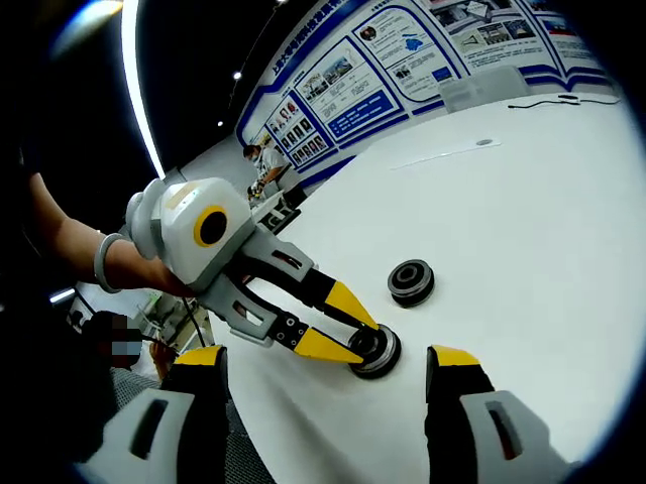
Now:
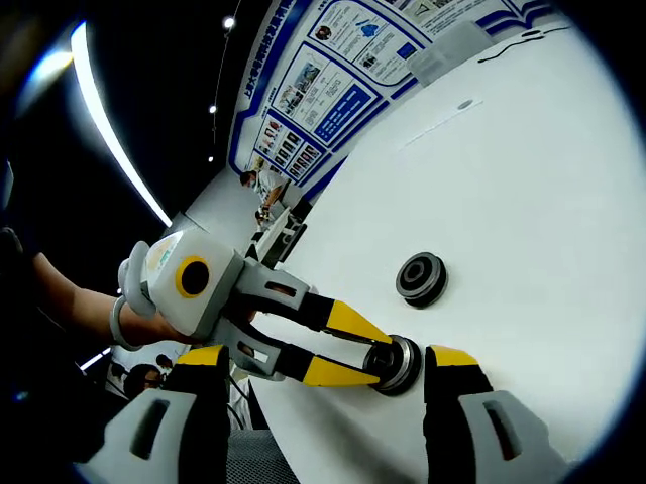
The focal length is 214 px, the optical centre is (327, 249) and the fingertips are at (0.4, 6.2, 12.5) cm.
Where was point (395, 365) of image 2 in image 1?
[378, 351]
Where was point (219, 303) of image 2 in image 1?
[224, 259]
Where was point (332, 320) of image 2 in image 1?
[331, 298]
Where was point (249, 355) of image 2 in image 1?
[244, 317]
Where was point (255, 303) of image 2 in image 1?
[257, 267]
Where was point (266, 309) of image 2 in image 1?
[266, 276]
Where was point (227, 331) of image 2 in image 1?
[224, 288]
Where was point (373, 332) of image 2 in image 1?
[365, 317]
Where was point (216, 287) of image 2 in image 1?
[226, 243]
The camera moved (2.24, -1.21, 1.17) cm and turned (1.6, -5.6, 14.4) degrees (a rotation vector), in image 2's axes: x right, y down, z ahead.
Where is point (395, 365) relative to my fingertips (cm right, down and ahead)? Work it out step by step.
In image 1: (378, 351)
Lens distortion: large, but it mostly cancels out here
With the camera's turn undone = (378, 351) rotated by (-1.6, 5.6, -14.4) degrees = (427, 343)
Shift in x = 427 - 395 = 32 px
Pixels from centre = 427 - 327 = 100 px
Depth = (focal length × move right - pixels from centre × move ahead) / shift = (214 × 2.24 - 100 × 1.17) / 32 = (479.36 - 117) / 32 = 362.36 / 32 = 11.3 cm
Right of the camera ≈ 4.2 cm
Down from the camera ≈ 7.1 cm
Offset = (right, down, depth) - fingertips = (4.2, 7.1, 11.3) - (0.4, 6.2, 12.5) = (3.8, 0.9, -1.2) cm
Between the fingers? maybe
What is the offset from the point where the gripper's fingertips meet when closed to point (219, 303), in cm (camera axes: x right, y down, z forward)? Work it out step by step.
In image 1: (224, 259)
Lens distortion: too large to triangulate
Depth by eye ≈ 14.5 cm
Right of the camera ≈ -8.2 cm
Down from the camera ≈ 4.1 cm
Offset = (right, down, depth) - fingertips = (-8.2, 4.1, 14.5) - (0.4, 6.2, 12.5) = (-8.6, -2.1, 2.0) cm
Between the fingers? no
